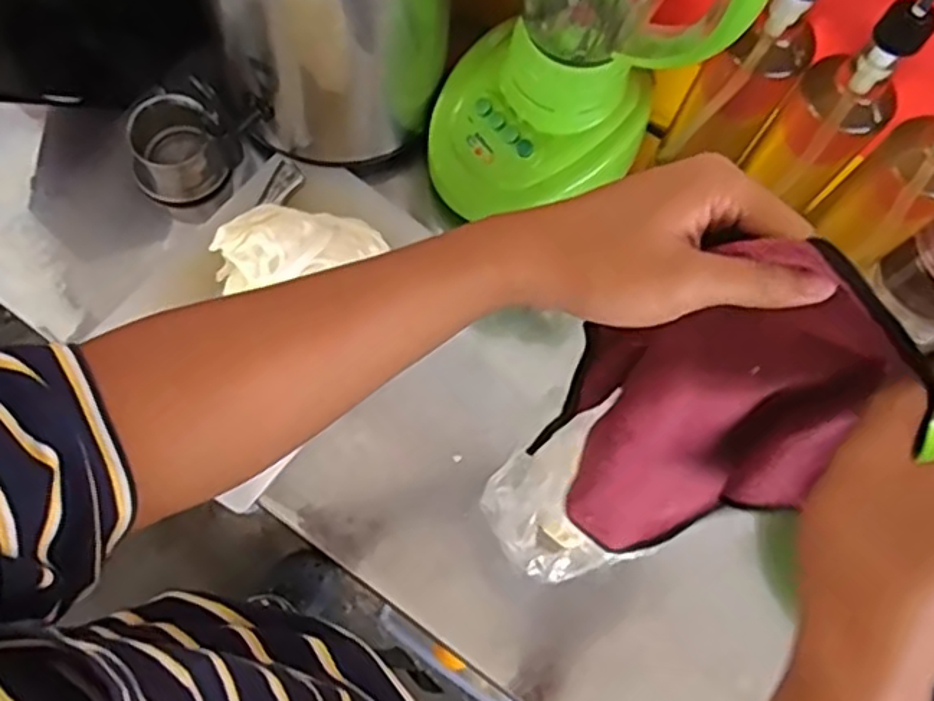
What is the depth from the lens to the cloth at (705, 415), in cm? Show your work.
Opposite edges: (568, 520), (899, 321)
True span across the view ≈ 21.3 cm
Span in the image = √((899 − 568)² + (520 − 321)²) = 386 px
Focal length ≈ 810 px
Distance from the camera = focal length × true span / span in the image = 810 × 21.3 / 386 = 44.7 cm
